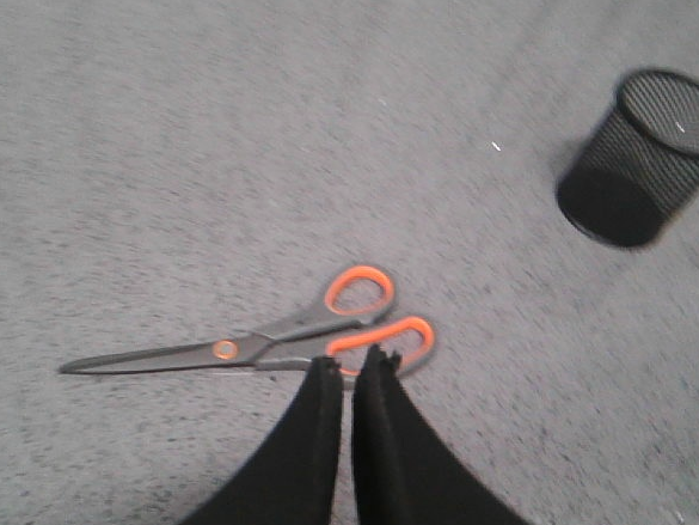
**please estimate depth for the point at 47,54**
44 cm

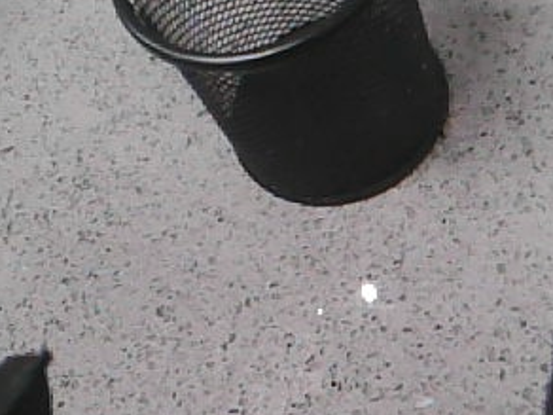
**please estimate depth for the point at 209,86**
26 cm

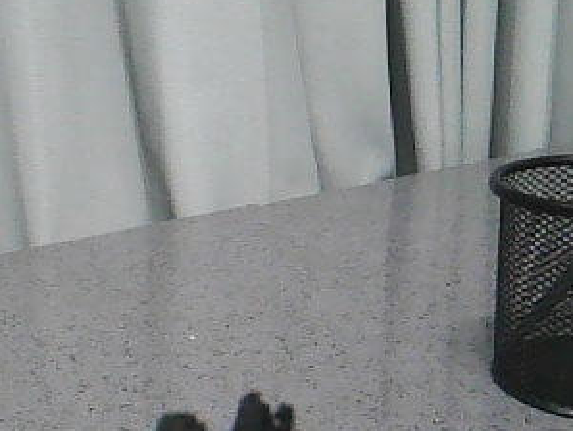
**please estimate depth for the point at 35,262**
62 cm

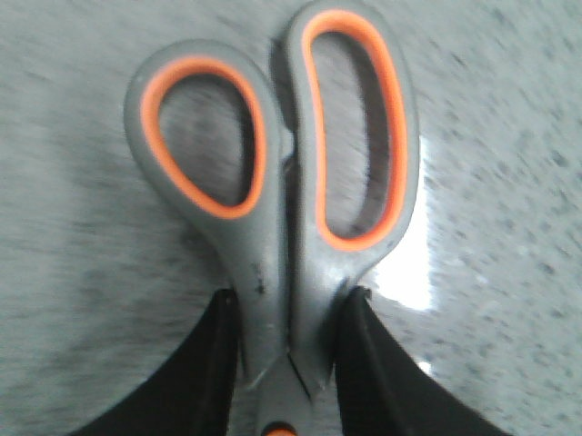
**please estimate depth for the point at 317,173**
12 cm

